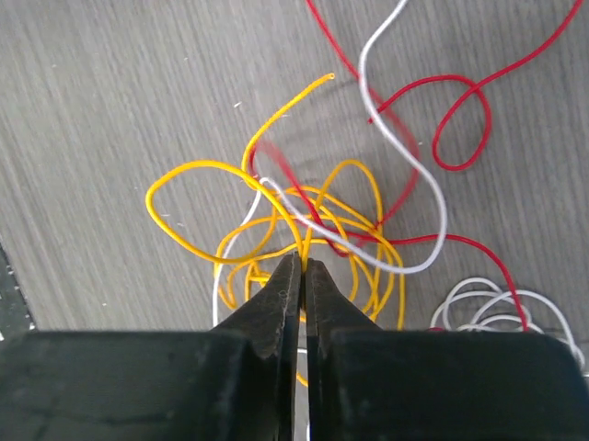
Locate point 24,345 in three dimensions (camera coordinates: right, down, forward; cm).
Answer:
(-2.3, 1.1, 3.5)

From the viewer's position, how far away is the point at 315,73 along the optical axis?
17.6 cm

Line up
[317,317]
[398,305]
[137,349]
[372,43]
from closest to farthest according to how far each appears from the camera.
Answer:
[137,349] → [317,317] → [372,43] → [398,305]

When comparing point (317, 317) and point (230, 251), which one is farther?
point (230, 251)

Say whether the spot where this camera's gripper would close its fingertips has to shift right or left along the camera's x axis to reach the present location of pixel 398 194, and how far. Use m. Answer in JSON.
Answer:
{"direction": "right", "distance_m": 0.044}

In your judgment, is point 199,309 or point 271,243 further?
point 199,309

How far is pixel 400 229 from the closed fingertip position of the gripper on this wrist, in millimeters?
58

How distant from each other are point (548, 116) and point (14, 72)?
0.262 m

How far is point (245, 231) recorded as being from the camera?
0.203 meters

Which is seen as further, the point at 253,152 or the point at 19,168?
the point at 19,168

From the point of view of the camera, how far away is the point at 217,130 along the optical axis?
0.637 feet

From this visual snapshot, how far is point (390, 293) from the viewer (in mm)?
190

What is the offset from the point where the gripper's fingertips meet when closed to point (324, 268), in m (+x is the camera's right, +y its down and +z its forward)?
(0.007, -0.002, -0.019)

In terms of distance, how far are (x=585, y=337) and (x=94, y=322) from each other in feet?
0.861

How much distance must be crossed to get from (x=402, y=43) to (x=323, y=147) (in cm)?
5.5

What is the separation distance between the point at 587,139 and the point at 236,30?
156mm

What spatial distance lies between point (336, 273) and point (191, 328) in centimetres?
9.1

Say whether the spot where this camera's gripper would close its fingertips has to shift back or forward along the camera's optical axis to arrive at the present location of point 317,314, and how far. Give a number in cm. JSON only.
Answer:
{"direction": "back", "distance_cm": 5.9}

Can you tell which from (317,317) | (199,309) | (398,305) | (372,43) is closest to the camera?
(317,317)

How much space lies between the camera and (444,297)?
184 mm

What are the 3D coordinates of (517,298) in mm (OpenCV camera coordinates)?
(100, 35, 173)

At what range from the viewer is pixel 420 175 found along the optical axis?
0.174 m

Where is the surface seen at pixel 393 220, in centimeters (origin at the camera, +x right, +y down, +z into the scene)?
(4.6, 0.0, 18.2)

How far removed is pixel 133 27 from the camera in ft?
0.634

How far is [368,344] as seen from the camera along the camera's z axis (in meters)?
0.034

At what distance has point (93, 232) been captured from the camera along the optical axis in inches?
9.00

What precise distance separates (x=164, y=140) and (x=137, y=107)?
21 millimetres
